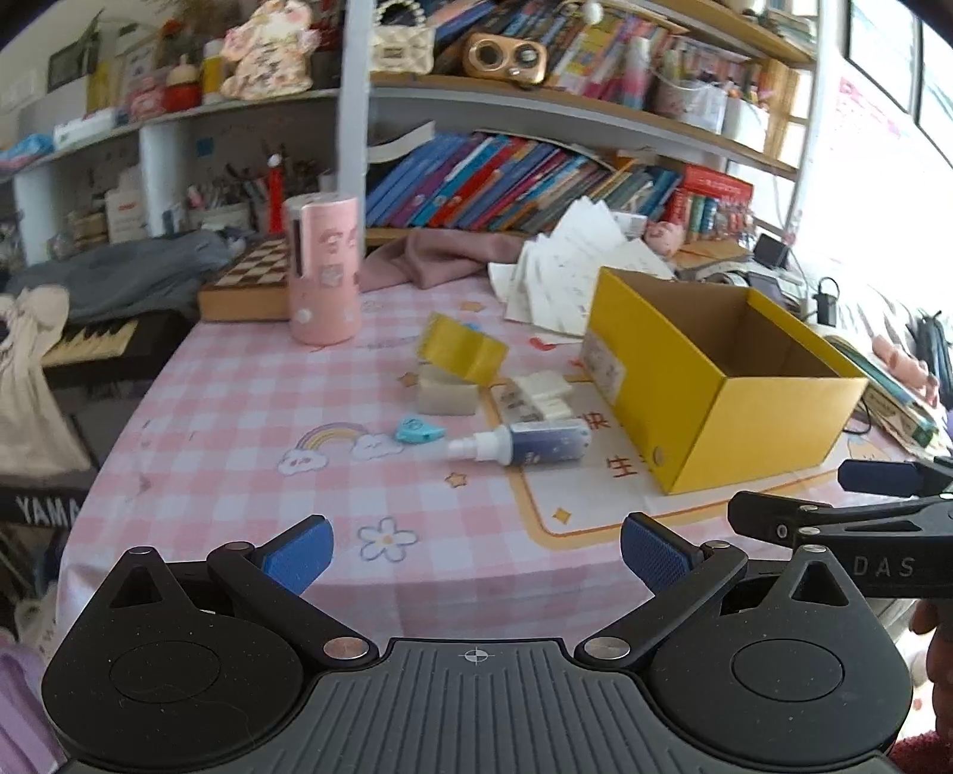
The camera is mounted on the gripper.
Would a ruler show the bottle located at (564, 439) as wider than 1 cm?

Yes.

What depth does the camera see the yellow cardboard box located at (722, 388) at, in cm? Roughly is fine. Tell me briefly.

Close to 28 cm.

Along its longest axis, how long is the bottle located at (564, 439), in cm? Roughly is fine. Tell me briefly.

Probably 12 cm.

